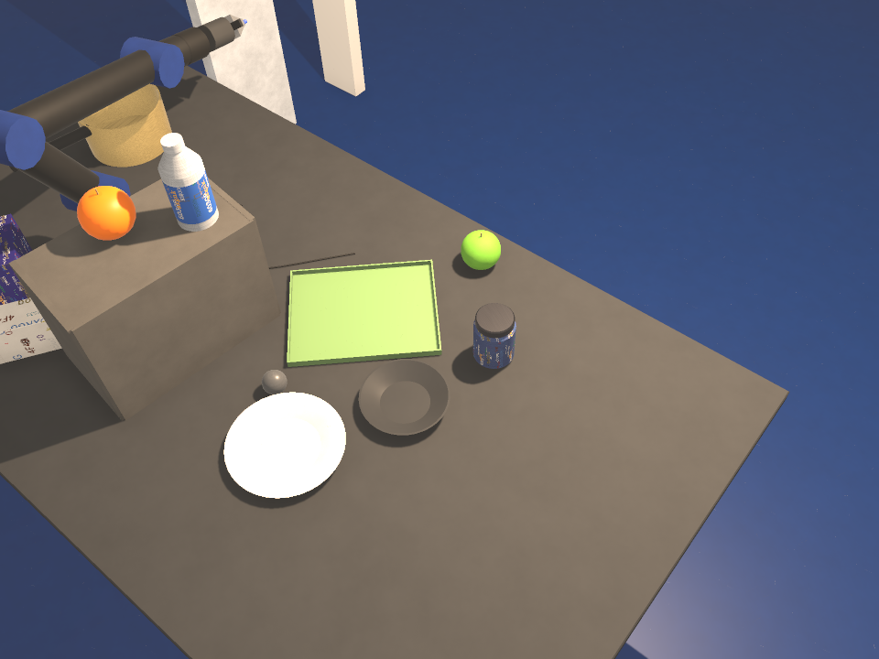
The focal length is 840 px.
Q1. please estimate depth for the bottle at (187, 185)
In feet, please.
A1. 3.9 ft

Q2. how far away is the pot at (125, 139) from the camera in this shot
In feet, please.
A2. 5.4 ft

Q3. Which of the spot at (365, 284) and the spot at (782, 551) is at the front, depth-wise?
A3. the spot at (365, 284)

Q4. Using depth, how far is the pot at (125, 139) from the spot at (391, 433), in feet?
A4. 2.8 ft

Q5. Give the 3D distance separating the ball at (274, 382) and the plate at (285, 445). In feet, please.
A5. 0.3 ft

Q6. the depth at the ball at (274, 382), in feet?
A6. 4.3 ft

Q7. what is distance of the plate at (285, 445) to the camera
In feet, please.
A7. 4.2 ft

